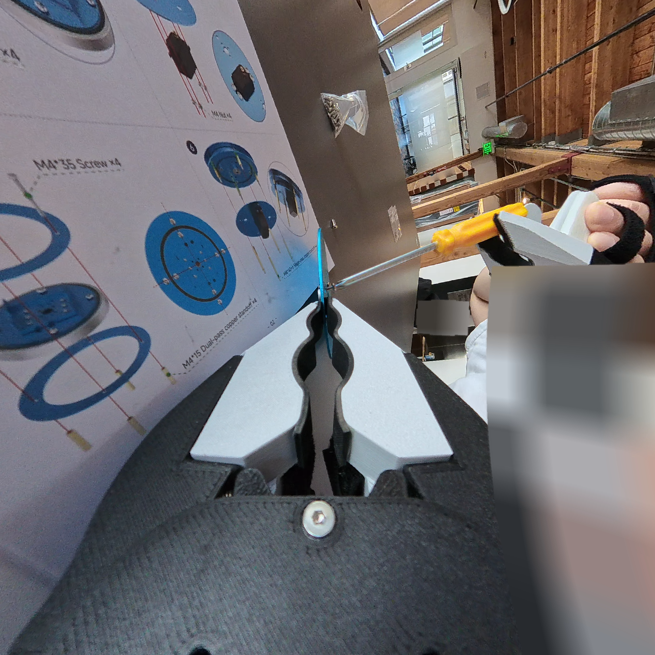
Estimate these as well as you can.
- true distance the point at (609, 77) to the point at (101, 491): 5680mm
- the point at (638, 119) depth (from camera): 2201mm
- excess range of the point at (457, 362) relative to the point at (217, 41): 3208mm
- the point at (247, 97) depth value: 155mm
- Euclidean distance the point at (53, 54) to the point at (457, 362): 3704mm
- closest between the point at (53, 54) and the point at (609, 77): the point at (53, 54)
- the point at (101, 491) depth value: 70mm
